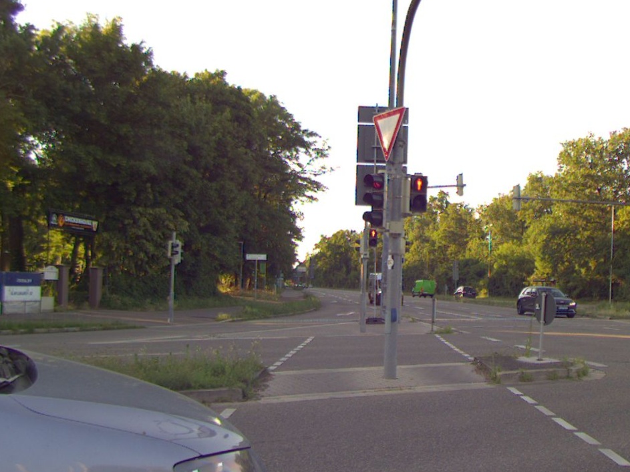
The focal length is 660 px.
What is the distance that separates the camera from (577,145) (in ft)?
235

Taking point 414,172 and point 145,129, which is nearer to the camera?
point 414,172

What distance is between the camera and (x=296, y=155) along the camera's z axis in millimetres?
64443

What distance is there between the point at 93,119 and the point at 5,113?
633cm

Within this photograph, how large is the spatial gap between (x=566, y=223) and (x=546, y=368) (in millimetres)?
64243

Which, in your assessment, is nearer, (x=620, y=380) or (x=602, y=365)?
(x=620, y=380)

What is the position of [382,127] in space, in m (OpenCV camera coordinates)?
(1.06, -1.58, 10.07)

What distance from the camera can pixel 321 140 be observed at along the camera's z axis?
64418mm

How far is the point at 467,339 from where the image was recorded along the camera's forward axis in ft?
52.9

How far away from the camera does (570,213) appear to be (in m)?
69.6

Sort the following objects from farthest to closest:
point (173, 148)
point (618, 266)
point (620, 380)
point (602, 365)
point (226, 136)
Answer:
1. point (618, 266)
2. point (226, 136)
3. point (173, 148)
4. point (602, 365)
5. point (620, 380)

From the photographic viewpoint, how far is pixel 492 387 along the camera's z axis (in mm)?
8760

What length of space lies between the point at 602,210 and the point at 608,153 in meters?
6.34

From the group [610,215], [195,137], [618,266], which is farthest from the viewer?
[610,215]

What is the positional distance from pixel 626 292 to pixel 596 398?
195ft

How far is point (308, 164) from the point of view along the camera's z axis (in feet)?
214

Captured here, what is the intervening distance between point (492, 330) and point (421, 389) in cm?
1184

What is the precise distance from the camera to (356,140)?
2848 cm

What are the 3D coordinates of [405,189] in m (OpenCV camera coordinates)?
(1.40, -0.68, 9.97)

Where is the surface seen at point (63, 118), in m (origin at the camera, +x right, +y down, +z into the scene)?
(-11.73, -5.31, 33.20)

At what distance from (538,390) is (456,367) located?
220cm

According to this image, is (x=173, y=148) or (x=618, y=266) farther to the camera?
(x=618, y=266)

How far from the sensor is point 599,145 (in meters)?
69.7
